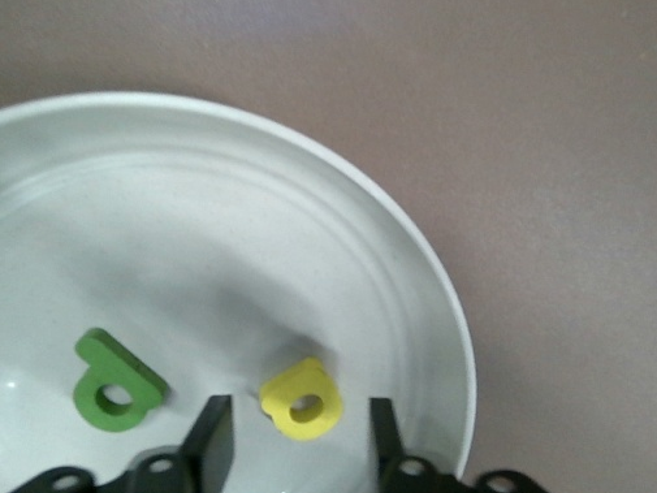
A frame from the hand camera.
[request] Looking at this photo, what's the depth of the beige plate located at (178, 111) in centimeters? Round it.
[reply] 13 cm
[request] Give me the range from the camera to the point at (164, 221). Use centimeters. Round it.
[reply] 16 cm
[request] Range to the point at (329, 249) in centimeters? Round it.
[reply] 16 cm
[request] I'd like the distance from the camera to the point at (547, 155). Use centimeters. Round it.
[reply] 17 cm
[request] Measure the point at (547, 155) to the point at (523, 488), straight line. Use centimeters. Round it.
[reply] 11 cm
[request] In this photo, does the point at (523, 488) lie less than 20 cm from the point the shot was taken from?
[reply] yep
